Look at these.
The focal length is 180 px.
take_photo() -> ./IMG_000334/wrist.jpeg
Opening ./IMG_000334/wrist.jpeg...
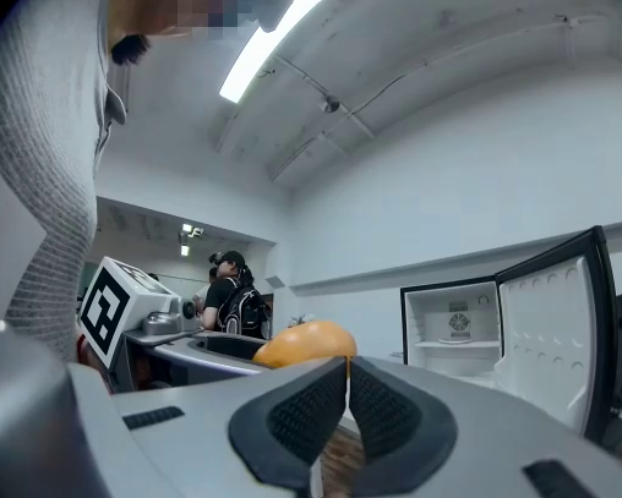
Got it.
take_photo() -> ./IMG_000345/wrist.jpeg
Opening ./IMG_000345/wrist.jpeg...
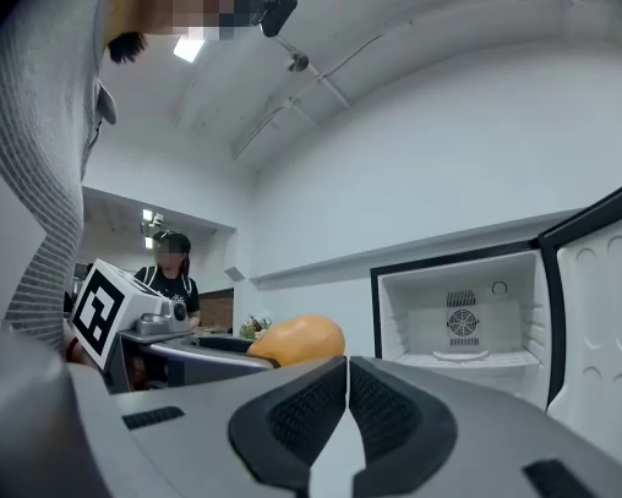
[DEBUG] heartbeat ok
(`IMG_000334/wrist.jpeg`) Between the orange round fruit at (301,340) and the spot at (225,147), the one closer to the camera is the orange round fruit at (301,340).
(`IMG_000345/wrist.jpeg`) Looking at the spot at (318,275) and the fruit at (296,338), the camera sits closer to the fruit at (296,338).
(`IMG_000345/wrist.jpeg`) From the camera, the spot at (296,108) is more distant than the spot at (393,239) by 2.3 ft.
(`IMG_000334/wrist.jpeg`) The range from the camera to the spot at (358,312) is 5.6 ft.
